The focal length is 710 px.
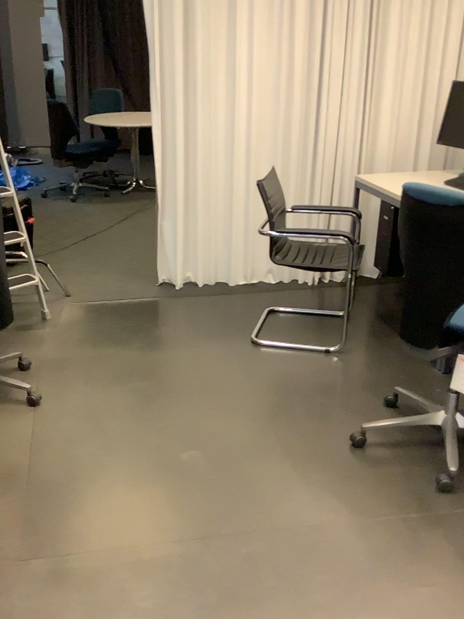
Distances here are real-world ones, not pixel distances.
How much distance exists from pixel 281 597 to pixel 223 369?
61.3 inches

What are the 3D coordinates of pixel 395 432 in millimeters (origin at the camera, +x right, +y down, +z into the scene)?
(656, 497, 2882)

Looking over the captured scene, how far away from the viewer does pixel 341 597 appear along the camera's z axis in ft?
6.68

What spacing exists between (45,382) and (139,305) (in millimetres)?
1115

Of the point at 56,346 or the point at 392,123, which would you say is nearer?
the point at 56,346

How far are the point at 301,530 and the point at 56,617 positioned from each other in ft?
2.72

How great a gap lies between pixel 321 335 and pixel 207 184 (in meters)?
1.25

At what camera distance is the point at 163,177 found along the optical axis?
4.40m

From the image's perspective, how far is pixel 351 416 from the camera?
10.0ft

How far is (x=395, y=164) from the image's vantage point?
15.0ft

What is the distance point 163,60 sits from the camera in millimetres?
4130

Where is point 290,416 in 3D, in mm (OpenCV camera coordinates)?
(253, 458, 3053)

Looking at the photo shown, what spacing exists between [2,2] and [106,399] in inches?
90.1

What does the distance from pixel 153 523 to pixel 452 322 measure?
1.24m

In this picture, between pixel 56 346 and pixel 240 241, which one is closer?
pixel 56 346

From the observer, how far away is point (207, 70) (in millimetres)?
4183

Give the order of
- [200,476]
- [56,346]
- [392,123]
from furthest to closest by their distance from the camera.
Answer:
[392,123]
[56,346]
[200,476]

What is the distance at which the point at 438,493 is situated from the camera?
252 centimetres

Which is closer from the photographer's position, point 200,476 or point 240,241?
point 200,476

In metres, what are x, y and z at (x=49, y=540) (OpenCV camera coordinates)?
(-0.59, 0.74, 2.24)

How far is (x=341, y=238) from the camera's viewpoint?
4023 millimetres

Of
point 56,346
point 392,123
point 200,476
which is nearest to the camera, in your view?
point 200,476

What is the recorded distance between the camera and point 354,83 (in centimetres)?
435
